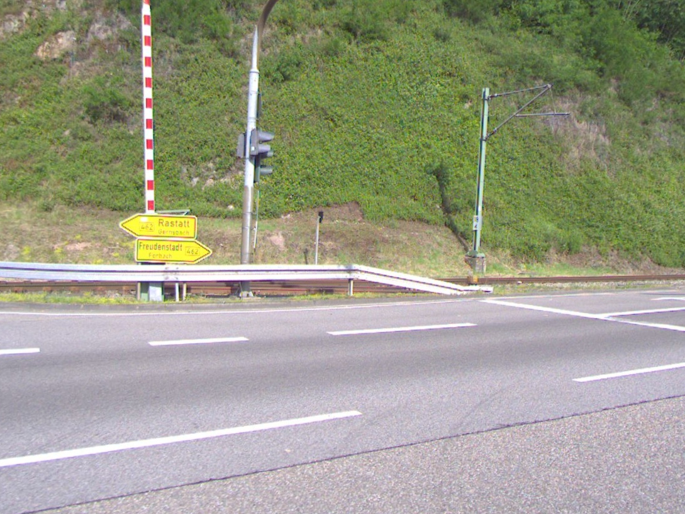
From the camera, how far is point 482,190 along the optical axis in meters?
32.6

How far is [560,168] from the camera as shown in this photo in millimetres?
37259

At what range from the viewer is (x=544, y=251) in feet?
98.6

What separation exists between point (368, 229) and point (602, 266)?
12.7 metres

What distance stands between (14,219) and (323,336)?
17.0 meters

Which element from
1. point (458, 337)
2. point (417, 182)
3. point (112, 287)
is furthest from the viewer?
point (417, 182)

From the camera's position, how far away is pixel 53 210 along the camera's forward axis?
74.0ft

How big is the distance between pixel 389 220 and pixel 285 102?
340 inches

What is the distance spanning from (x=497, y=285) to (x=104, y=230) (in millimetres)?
13633

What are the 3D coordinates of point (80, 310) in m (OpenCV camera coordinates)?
(-4.49, 0.88, 10.43)

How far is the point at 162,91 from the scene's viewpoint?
2951cm

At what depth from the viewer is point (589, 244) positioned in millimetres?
32500

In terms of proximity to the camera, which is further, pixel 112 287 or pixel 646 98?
pixel 646 98

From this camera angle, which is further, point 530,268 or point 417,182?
point 417,182

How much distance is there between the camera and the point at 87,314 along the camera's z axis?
10036mm

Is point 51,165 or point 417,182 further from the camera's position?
point 417,182

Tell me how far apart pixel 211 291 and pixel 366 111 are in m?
22.8

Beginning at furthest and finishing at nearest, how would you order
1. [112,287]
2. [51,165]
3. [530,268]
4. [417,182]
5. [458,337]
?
[417,182] > [530,268] > [51,165] > [112,287] > [458,337]

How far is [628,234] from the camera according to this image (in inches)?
1335

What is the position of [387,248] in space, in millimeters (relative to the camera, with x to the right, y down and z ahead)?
(1872, -357, 26096)

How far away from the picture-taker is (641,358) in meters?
8.11

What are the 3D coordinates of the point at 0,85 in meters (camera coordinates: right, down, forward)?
(-17.18, -8.24, 30.00)

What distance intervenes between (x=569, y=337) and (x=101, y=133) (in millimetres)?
23636
